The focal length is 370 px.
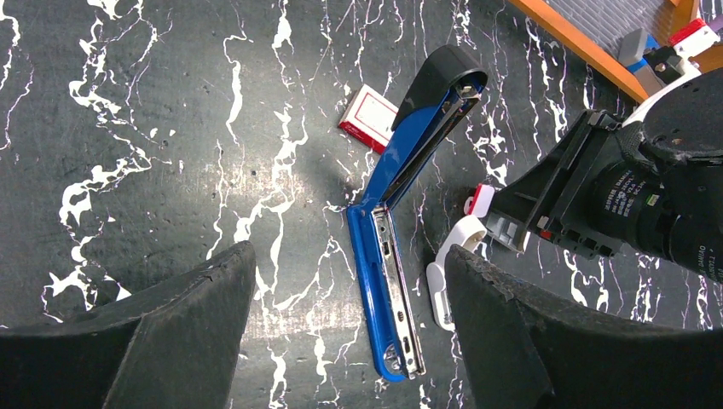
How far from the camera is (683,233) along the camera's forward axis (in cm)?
20.1

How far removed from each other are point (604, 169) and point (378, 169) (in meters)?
0.156

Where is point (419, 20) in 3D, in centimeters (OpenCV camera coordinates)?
(6.2, -18.0, 35.2)

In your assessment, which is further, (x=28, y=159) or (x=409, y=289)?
(x=409, y=289)

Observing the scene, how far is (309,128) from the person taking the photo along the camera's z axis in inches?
11.86

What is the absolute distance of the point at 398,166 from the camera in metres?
0.235

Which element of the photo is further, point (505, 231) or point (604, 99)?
point (604, 99)

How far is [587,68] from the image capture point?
0.450 metres

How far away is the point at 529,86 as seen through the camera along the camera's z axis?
1.331 ft

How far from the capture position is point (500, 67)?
39.1 cm

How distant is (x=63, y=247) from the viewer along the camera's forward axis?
23.1cm

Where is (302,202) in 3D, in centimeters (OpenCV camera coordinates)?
(-4.2, -0.5, 29.5)

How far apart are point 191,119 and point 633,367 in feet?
0.918

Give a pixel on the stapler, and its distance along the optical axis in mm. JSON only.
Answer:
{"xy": [418, 136], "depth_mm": 210}

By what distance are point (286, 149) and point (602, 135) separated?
227 millimetres

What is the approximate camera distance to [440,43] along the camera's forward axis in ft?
1.182

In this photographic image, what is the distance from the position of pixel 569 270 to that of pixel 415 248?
8.14 inches

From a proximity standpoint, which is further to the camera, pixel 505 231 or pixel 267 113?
pixel 505 231
